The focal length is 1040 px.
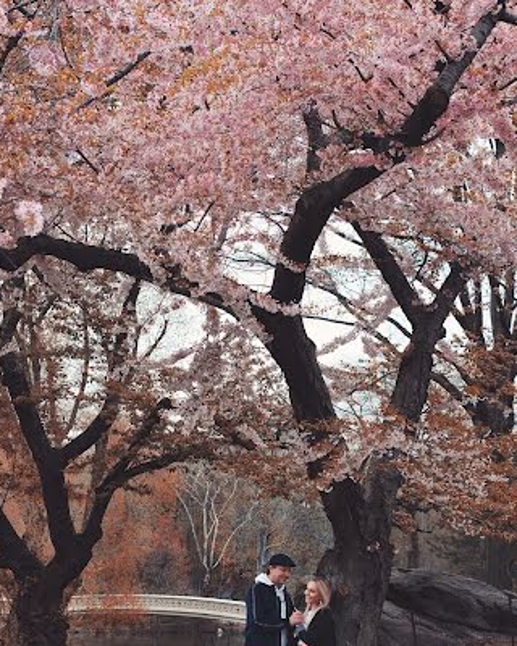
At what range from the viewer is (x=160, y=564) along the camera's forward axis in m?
40.1

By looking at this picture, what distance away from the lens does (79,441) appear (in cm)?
1309

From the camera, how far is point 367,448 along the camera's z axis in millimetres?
7329

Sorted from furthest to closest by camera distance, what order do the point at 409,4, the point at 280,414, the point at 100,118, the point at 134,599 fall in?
the point at 134,599
the point at 280,414
the point at 100,118
the point at 409,4

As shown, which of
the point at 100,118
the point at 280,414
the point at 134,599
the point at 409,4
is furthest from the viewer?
the point at 134,599

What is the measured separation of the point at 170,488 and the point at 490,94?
2772 cm

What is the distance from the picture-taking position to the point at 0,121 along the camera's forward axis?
7.67 metres

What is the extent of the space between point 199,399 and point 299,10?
4399mm

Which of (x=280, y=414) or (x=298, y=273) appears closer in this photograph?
(x=298, y=273)

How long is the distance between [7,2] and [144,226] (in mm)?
2212

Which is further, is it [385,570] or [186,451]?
[186,451]

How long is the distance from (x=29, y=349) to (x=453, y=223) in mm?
6748

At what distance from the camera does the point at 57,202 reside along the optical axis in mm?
8080

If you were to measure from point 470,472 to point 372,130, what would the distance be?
2798mm

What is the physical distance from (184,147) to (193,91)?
1.38 feet

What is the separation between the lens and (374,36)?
283 inches

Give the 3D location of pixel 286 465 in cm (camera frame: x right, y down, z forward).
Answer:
(27, 137, 998)

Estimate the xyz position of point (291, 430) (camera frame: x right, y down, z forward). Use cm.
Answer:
(32, 104, 1003)

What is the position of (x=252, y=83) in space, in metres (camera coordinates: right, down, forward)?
(-0.04, -1.73, 7.63)

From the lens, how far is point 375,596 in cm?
786

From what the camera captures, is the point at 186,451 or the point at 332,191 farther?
the point at 186,451

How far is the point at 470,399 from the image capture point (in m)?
11.5

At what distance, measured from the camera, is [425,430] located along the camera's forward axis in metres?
8.17
